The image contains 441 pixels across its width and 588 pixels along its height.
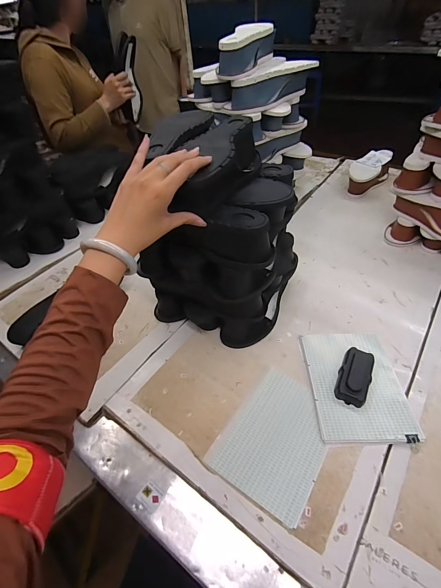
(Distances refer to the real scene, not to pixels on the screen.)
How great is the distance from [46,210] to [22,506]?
0.777 metres

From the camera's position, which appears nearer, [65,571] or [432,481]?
[432,481]

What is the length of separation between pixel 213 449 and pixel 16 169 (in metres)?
0.759

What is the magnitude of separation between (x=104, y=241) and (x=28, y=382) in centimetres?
17.3

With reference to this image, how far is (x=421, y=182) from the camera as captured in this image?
0.734 m

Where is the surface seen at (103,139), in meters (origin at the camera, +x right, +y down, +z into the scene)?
(-0.424, -0.557, 1.090)

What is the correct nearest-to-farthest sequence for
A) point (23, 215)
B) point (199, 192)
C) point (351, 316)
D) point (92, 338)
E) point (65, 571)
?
point (92, 338), point (199, 192), point (351, 316), point (23, 215), point (65, 571)

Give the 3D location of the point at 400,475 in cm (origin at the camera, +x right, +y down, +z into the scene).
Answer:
(26.5, 26.7, 44.5)

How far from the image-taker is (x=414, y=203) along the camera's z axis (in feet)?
2.486

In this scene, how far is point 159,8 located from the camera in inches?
57.96

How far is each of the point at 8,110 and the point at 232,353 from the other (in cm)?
76.8

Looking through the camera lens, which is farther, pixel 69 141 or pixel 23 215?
pixel 69 141

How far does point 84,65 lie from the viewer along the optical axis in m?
1.079

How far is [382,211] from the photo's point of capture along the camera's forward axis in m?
0.922

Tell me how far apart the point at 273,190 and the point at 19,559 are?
51.2 centimetres

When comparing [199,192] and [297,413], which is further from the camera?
[297,413]

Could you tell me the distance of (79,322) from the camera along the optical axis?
33.0 cm

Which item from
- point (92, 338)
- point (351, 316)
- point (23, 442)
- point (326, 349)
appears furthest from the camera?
point (351, 316)

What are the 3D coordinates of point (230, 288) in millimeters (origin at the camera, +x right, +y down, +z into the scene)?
(17, -9, 510)

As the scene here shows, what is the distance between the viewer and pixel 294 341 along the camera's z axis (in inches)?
24.18

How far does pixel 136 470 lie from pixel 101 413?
0.119m

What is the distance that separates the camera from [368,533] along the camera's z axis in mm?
399

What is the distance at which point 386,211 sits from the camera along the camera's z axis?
918 mm
